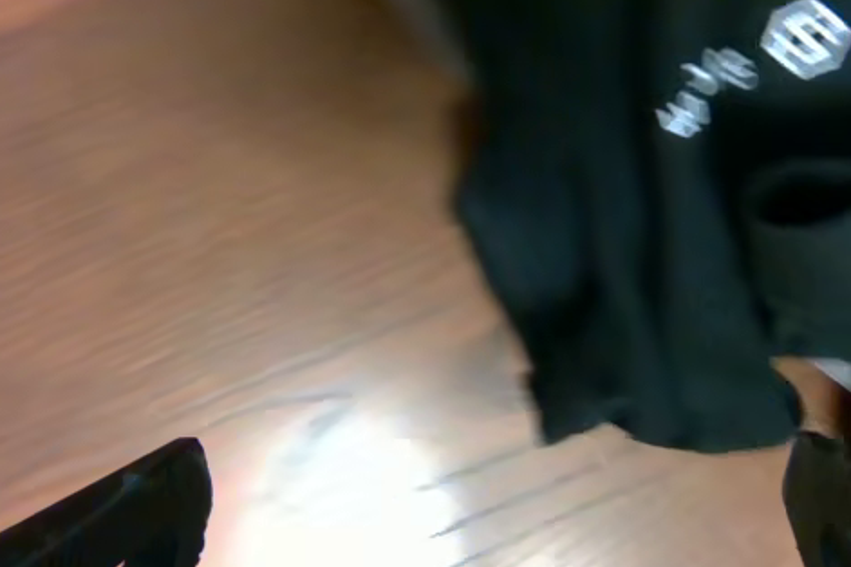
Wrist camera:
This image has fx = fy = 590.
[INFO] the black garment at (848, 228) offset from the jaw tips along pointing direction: 10.8 cm
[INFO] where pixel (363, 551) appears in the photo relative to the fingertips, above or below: below
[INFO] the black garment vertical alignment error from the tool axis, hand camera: up by 0.4 cm
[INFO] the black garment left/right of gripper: right
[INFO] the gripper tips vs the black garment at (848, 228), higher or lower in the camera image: lower
